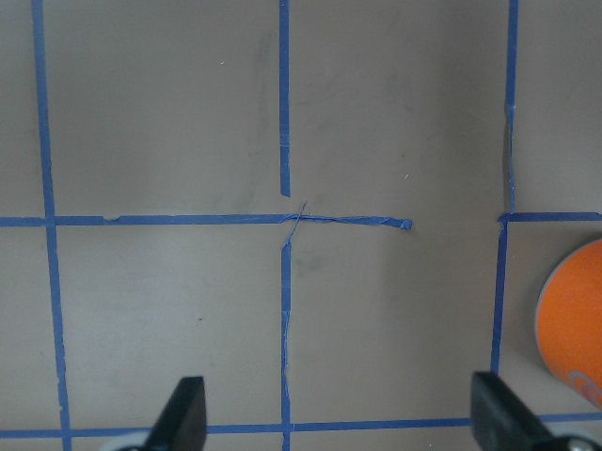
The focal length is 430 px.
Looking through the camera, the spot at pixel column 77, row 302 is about 47 centimeters away.
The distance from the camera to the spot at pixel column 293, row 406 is 49 centimeters.
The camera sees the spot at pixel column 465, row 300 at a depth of 49 centimeters.
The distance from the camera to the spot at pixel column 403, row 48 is 45 centimeters.
